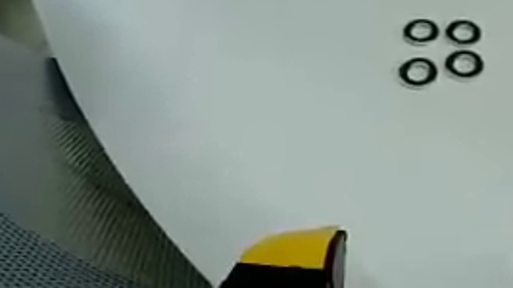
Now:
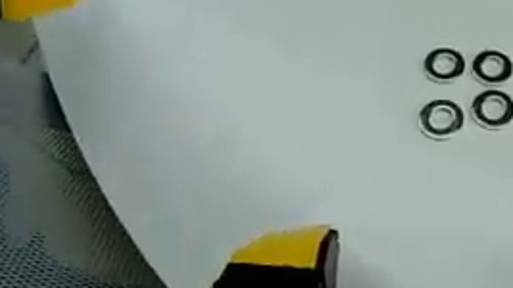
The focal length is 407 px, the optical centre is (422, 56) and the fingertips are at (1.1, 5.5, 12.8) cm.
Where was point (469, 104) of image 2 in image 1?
[443, 62]
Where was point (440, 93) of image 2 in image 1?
[417, 53]
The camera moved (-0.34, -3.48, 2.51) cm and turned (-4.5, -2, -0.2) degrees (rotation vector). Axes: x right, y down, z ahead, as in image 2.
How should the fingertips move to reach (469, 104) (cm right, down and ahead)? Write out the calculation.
Match in image 1: (443, 62)
Lens distortion: small
Without the rotation = (443, 62) rotated by (4.5, 2, 0.2) degrees = (457, 30)
Disparity in y = 30 - 104 = -74 px
Pixels from centre = 30 - 56 = -26 px
Depth = (focal length × move down - pixels from centre × move ahead) / disparity = (407 × (-3.48) - (-26) × 2.51) / (-74) = (-1416.36 - (-65.26)) / (-74) = -1351.1 / (-74) = 18.3 cm
Right of the camera = (x - centre x) × depth / focal length = (469 - 422) × 18.3 / 407 = 2.1 cm
Down from the camera = (y - centre y) × depth / focal length = (104 - 56) × 18.3 / 407 = 2.2 cm
From the fingertips = (right, down, depth) - fingertips = (2.1, 2.2, 18.3) - (1.1, 5.5, 12.8) = (1.0, -3.3, 5.5) cm
Is that point where the fingertips would close? no
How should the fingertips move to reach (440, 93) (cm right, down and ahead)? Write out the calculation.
Match in image 1: (417, 53)
Lens distortion: small
Without the rotation = (417, 53) rotated by (4.5, 2, 0.2) degrees = (431, 21)
Disparity in y = 21 - 93 = -72 px
Pixels from centre = 21 - 56 = -35 px
Depth = (focal length × move down - pixels from centre × move ahead) / disparity = (407 × (-3.48) - (-35) × 2.51) / (-72) = (-1416.36 - (-87.85)) / (-72) = -1328.51 / (-72) = 18.5 cm
Right of the camera = (x - centre x) × depth / focal length = (440 - 422) × 18.5 / 407 = 0.8 cm
Down from the camera = (y - centre y) × depth / focal length = (93 - 56) × 18.5 / 407 = 1.7 cm
From the fingertips = (right, down, depth) - fingertips = (0.8, 1.7, 18.5) - (1.1, 5.5, 12.8) = (-0.3, -3.8, 5.7) cm
Is that point where the fingertips would close? no
